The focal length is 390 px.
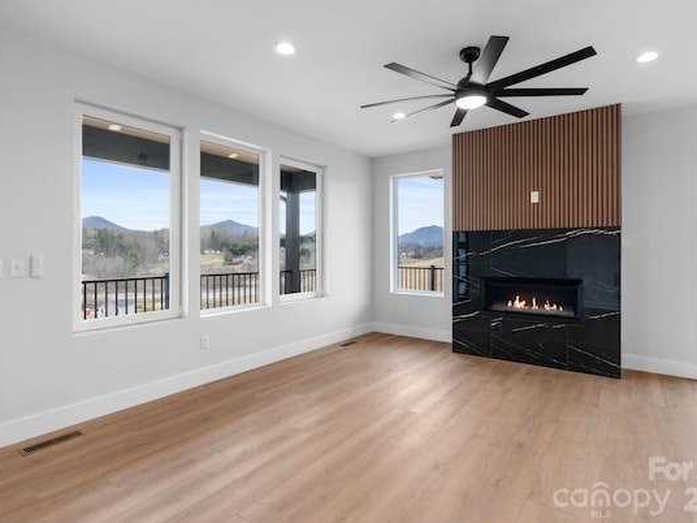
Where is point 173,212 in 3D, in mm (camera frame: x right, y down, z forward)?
(-1668, -469, 3865)

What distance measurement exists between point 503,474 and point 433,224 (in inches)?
158

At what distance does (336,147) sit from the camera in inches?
222

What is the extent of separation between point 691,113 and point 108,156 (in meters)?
5.64

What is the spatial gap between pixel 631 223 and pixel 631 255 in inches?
14.2

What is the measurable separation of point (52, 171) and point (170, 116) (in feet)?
3.62

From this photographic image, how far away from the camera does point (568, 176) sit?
4.26m

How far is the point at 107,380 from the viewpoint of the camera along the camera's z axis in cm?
328

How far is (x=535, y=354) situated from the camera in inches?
177

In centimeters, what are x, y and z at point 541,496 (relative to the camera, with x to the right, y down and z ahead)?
(104, 126, 209)

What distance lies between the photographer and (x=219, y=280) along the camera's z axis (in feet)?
14.3

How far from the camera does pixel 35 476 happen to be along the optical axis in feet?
7.92

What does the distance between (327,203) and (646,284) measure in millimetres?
3956

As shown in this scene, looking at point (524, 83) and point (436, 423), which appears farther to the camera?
point (524, 83)

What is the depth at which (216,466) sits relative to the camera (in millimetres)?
2483

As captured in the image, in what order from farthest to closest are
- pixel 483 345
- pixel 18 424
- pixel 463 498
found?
pixel 483 345 > pixel 18 424 > pixel 463 498

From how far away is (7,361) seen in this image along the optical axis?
2798mm

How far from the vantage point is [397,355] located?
4912 mm

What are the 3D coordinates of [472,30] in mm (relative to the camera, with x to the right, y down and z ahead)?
(841, -1557, 2603)

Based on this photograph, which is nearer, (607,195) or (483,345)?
(607,195)

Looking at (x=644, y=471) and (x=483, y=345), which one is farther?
(x=483, y=345)

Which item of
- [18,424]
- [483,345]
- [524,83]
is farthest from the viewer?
[483,345]

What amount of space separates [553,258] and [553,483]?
281 centimetres
